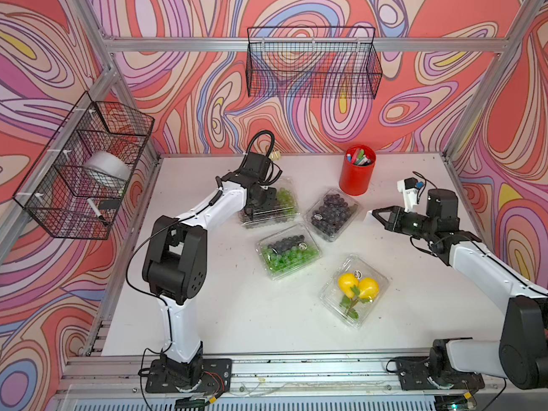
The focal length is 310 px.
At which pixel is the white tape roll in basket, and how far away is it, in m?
(109, 164), 0.754 m
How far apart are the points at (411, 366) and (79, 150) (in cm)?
98.8
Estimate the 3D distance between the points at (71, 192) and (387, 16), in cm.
96.3
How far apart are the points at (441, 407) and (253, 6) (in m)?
1.123
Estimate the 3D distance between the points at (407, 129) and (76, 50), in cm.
109.1
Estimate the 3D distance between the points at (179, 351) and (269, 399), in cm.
26.4
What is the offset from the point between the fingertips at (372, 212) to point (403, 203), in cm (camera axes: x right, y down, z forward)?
5.6, -3.0, -8.2
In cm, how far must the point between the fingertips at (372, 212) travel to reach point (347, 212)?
13.4
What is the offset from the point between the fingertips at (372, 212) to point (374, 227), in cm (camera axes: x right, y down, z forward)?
4.9, 6.4, 15.5
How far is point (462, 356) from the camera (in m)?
0.612
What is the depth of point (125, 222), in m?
1.057
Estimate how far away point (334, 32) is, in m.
0.914
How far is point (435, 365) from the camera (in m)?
0.673
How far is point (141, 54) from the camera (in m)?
0.943
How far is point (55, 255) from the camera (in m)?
0.747
